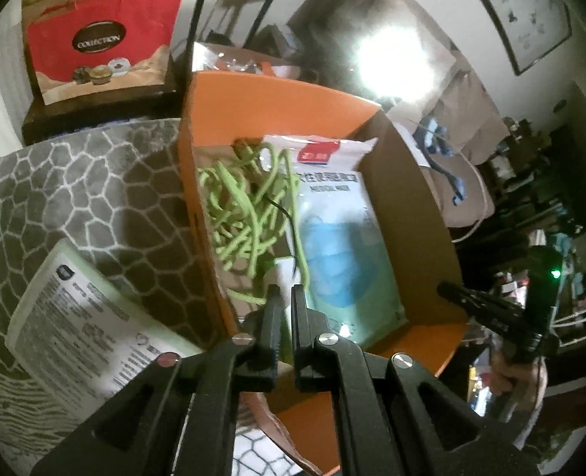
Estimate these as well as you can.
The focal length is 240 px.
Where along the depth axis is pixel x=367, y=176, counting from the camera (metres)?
0.306 m
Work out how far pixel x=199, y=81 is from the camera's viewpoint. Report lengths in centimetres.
14.8 cm
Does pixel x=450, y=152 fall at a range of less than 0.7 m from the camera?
no
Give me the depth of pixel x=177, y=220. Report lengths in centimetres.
19.5 cm
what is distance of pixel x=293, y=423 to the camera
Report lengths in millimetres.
156 mm
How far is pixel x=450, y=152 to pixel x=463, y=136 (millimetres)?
176 mm
